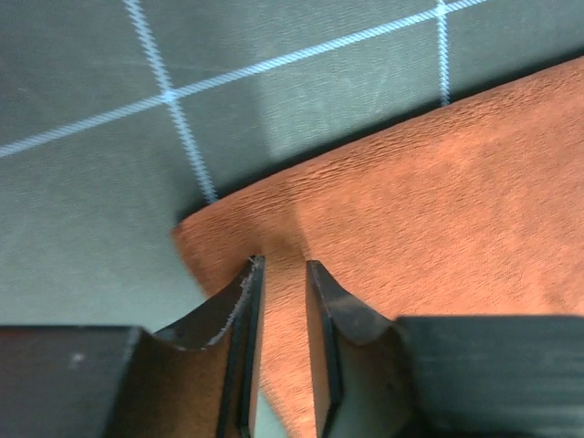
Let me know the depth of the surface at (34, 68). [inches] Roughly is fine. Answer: Approx. 4 inches.
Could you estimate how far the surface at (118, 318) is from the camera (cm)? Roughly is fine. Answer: Approx. 15 centimeters.
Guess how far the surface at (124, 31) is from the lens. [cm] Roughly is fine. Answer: Approx. 11 centimeters.
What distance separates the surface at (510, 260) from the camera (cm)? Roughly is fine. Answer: Approx. 20 centimeters.
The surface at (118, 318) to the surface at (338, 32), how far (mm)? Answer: Approx. 143 millimeters.
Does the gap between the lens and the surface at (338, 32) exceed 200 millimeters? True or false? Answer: False.
